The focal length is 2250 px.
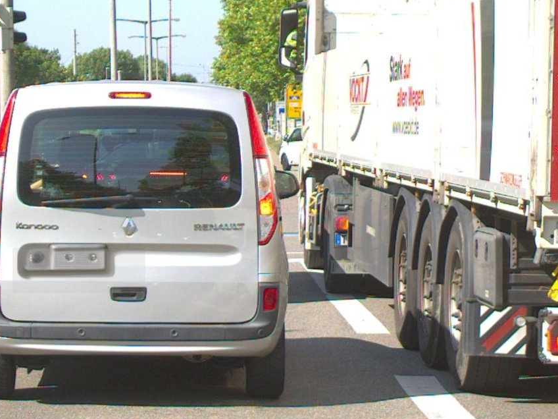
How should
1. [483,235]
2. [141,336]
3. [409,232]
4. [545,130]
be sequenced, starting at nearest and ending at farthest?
[545,130], [141,336], [483,235], [409,232]

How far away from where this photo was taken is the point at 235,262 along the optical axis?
1219 cm

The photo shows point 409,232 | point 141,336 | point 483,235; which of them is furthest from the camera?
point 409,232

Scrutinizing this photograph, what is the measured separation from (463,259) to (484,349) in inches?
48.3

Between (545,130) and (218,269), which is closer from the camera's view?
(545,130)

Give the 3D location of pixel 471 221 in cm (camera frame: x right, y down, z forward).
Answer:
(116, 7, 1369)

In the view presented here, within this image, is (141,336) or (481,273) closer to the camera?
(141,336)

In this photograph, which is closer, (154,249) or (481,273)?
(154,249)

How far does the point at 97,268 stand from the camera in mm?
12288

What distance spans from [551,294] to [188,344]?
1945 millimetres

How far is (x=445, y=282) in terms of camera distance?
48.6 ft

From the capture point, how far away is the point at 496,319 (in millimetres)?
12584

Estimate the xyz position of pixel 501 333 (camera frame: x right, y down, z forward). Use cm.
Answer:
(124, 69, 1265)

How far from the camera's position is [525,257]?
39.3ft

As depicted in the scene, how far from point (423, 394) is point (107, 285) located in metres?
2.11

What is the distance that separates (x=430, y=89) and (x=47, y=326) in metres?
3.97

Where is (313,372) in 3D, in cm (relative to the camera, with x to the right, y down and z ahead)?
(22, 103, 1440)

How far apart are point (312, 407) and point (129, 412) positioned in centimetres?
106

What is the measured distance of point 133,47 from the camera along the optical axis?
6739 cm

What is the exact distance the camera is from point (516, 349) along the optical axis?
12.6 metres

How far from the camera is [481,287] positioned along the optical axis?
1322 cm

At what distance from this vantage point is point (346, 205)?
21678 mm

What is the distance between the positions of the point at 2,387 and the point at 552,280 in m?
3.09
